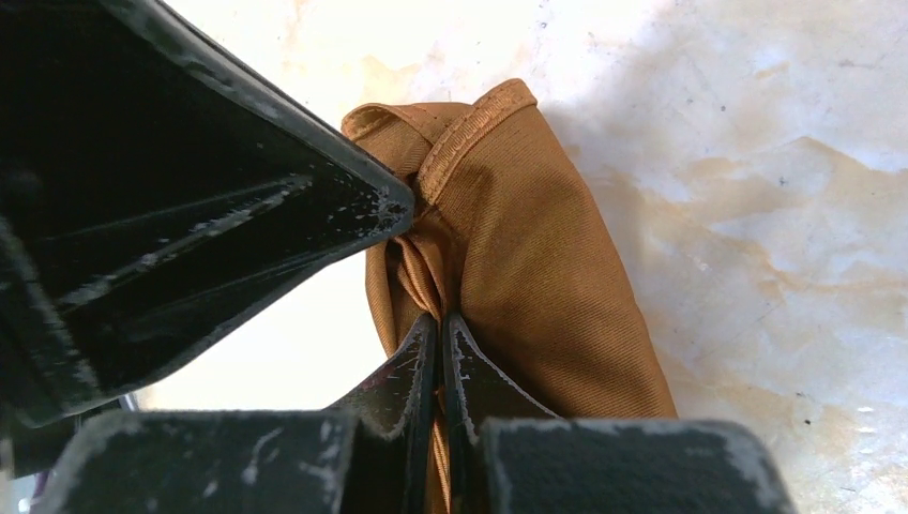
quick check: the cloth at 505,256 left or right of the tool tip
right

